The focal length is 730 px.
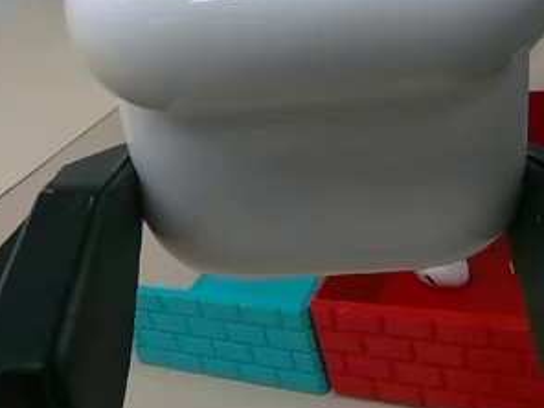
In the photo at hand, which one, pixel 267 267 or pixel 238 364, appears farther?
pixel 238 364

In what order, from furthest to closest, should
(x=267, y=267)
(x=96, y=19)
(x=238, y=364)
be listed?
(x=238, y=364) > (x=267, y=267) > (x=96, y=19)

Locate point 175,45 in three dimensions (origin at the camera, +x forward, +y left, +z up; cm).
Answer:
(7.1, 1.0, 1.6)

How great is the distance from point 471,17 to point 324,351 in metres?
0.152

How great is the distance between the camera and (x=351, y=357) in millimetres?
205

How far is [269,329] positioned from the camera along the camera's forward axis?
0.698ft

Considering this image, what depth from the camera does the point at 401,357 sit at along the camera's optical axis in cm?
19.7

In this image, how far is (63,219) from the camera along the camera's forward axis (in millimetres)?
76

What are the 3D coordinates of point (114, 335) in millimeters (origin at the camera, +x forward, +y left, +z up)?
(81, 17, -14)

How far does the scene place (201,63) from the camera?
0.237 ft

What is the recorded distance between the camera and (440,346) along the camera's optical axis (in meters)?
0.189

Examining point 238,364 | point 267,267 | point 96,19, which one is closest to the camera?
point 96,19

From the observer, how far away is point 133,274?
0.302 feet

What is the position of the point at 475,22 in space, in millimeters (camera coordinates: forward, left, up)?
(69, -19, 17)

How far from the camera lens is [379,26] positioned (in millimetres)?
70

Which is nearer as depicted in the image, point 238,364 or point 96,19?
point 96,19

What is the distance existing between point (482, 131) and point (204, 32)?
35mm

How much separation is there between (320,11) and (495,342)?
5.20 inches

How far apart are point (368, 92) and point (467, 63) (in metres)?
0.010

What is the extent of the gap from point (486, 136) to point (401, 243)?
18mm

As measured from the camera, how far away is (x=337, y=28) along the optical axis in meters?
0.070
